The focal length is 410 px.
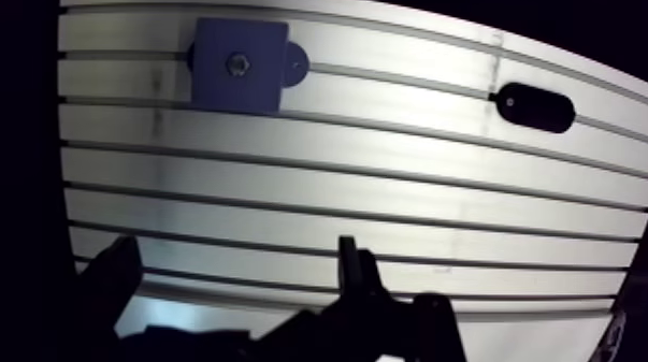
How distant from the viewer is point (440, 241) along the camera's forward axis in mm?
462

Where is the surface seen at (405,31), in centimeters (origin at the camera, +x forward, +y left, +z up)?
(38.9, -8.2, 15.0)

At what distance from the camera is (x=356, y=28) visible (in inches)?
14.96

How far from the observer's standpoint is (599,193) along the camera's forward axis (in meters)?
0.455

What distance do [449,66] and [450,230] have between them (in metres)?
0.186

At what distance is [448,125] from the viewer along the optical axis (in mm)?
416

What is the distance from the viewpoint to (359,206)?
0.442 meters

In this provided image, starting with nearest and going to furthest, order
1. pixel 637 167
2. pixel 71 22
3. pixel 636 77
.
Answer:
1. pixel 71 22
2. pixel 636 77
3. pixel 637 167

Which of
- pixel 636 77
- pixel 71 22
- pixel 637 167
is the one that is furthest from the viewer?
pixel 637 167

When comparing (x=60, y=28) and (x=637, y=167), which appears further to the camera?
(x=637, y=167)

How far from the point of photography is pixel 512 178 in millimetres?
441

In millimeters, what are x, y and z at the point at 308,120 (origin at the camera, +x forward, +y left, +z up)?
(412, 15, 60)

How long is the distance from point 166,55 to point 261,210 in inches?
7.57

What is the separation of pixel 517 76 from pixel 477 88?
5.1cm

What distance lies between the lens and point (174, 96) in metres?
0.391

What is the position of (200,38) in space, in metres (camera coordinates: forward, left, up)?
(0.309, 0.099, 0.117)

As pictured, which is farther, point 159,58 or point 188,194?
point 188,194

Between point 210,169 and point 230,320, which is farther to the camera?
point 230,320

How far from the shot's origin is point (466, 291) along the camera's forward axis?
489 millimetres

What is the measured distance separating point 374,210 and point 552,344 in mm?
375

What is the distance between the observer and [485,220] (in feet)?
1.499

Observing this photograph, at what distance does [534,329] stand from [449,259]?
0.195 meters

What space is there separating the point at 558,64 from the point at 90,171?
540 mm
